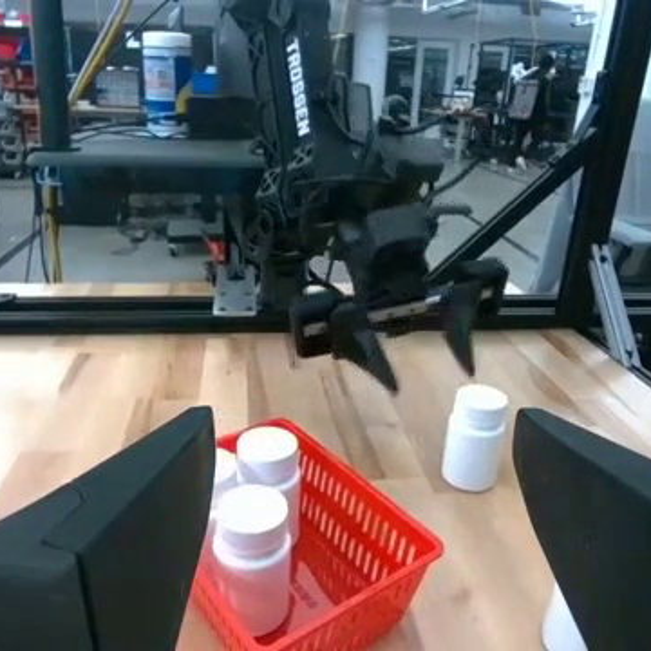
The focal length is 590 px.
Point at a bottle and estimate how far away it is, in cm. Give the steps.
Pixel: (250, 541)
Endpoints: (216, 560), (290, 560)
Apparent span = 290 - 216 = 74 px
Real span ≈ 3.6 cm
Depth = focal length · real span / apparent span = 590 · 3.6 / 74 = 28.7 cm
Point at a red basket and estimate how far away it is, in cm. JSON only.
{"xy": [367, 550], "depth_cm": 33.3}
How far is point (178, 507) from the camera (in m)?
0.08
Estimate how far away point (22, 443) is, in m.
0.46
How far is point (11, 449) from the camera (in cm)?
45.1
